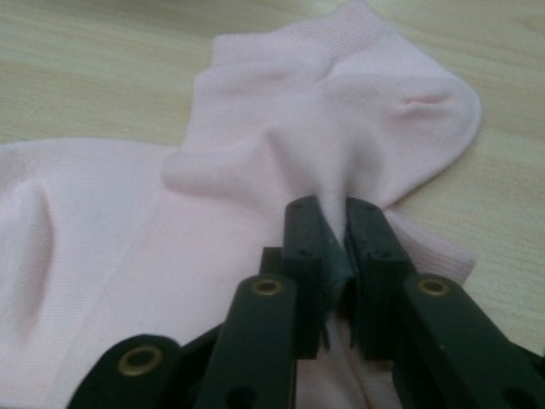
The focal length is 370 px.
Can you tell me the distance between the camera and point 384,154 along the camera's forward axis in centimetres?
9.8

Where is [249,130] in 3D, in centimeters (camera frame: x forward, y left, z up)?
(10.6, 0.6, 2.1)

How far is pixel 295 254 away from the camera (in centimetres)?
7.4

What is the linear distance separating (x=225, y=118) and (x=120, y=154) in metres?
0.032

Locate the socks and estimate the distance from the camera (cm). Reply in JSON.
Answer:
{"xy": [191, 212], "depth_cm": 9.8}

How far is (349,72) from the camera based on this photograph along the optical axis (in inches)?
4.41

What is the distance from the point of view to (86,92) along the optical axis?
14.2 cm

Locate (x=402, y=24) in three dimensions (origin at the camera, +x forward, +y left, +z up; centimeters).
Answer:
(14.1, -5.1, 7.0)

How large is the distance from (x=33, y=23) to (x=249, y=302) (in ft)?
0.525

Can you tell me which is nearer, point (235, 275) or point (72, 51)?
point (235, 275)

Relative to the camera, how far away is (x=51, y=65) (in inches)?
5.82

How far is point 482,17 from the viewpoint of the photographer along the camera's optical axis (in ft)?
0.453

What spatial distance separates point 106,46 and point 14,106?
1.59 inches

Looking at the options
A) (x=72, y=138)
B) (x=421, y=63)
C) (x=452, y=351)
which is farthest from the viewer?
(x=72, y=138)

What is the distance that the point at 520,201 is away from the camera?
112mm

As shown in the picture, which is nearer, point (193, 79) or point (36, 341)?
point (36, 341)

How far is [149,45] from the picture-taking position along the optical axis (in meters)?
0.147

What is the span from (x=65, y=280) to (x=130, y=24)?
0.108 meters
